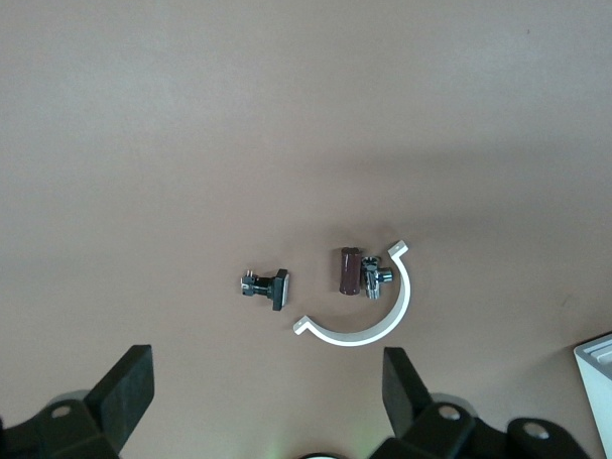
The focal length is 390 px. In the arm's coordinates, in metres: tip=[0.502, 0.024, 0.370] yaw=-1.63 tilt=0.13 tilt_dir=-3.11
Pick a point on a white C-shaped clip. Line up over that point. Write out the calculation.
White C-shaped clip: pixel (357, 338)
Spot straight below the gripper: (281, 208)
Offset right in the picture ≈ 0.106 m
Offset up in the picture ≈ -0.193 m
Picture right, in the arm's axes = (cos(yaw), sin(yaw)) = (cos(-1.63), sin(-1.63)) = (-0.059, -0.998)
Picture up, in the arm's axes = (-sin(yaw), cos(yaw)) = (0.998, -0.059)
Move = offset right × picture right + offset up × picture up = 0.106 × (-0.059, -0.998) + (-0.193) × (0.998, -0.059) = (-0.199, -0.094) m
Goal = tip + move = (0.502, 0.024) + (-0.199, -0.094) = (0.303, -0.070) m
Distance to move = √((-0.199)² + (-0.094)²) = 0.220 m
Lined up before the move (within 0.02 m)? 0.220 ≥ 0.02, so no
